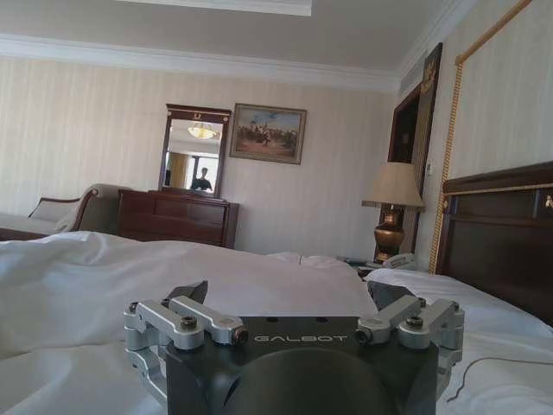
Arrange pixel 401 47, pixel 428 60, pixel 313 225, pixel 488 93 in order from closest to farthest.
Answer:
pixel 488 93 → pixel 428 60 → pixel 401 47 → pixel 313 225

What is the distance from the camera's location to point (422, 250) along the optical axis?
2.31m

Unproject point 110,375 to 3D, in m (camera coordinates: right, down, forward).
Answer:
(-0.179, 0.184, 0.371)

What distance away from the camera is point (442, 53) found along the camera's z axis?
242.5 centimetres

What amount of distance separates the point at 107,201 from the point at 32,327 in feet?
10.80

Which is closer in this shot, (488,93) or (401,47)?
(488,93)

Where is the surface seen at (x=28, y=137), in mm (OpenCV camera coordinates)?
(-2901, -860, 3988)

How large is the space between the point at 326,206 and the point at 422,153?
1.35 meters

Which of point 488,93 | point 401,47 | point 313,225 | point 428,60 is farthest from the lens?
point 313,225

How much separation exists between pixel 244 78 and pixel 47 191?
2664mm

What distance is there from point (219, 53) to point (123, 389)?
3.84m

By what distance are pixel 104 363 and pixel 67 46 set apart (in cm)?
467.8

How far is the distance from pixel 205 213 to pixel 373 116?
2.07 m

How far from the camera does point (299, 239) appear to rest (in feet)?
12.25

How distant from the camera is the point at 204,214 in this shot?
10.900ft

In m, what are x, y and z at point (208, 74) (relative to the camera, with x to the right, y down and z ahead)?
(-0.715, -1.519, 3.805)

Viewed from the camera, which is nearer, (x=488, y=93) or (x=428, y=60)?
(x=488, y=93)

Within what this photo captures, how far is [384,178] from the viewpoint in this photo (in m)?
2.35

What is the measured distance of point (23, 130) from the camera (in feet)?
13.09

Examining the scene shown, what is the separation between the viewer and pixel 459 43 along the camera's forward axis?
7.081 ft

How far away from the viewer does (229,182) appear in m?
3.80

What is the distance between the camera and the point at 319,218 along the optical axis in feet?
12.19

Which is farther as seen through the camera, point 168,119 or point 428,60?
point 168,119
